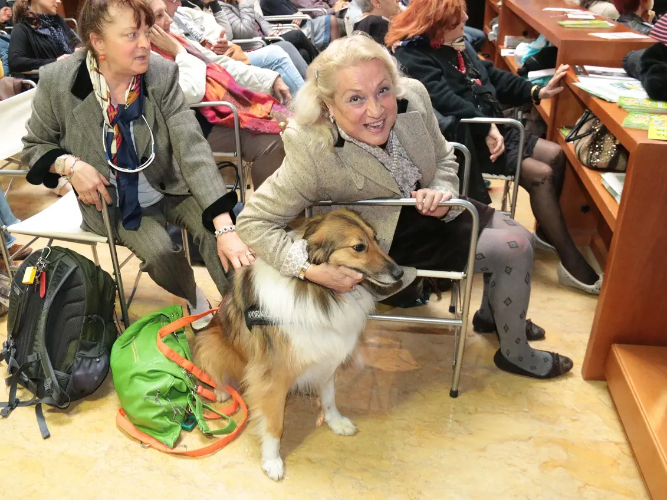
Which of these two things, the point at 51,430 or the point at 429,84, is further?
the point at 429,84

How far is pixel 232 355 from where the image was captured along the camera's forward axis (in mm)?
1941

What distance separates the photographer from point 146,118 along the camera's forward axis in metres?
2.12

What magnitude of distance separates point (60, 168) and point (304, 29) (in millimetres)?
3782

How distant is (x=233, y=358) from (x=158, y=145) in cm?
85

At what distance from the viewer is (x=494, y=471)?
1807 mm

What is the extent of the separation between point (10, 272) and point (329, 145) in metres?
1.71

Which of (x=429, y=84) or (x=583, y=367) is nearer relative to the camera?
(x=583, y=367)

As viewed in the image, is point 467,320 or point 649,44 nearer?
point 467,320

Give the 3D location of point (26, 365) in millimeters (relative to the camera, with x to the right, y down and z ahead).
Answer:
(-1068, 403, 1996)

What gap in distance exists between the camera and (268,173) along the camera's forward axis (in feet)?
10.3

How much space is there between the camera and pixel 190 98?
8.83 ft

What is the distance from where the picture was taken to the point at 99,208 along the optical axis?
2060 millimetres

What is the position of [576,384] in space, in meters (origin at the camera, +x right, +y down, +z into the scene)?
(0.91, 0.51, 2.15)

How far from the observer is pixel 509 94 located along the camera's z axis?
305 centimetres

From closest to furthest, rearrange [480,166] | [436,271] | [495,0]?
[436,271] < [480,166] < [495,0]

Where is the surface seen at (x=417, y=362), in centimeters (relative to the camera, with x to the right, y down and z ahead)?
(34, 45, 232)

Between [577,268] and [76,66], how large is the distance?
7.57 feet

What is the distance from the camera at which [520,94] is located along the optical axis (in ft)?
9.87

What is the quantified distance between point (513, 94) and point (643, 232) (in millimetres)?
1407

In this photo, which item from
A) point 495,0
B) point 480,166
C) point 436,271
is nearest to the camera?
point 436,271

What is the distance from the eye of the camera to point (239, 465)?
186cm

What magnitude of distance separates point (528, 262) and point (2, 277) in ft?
7.46
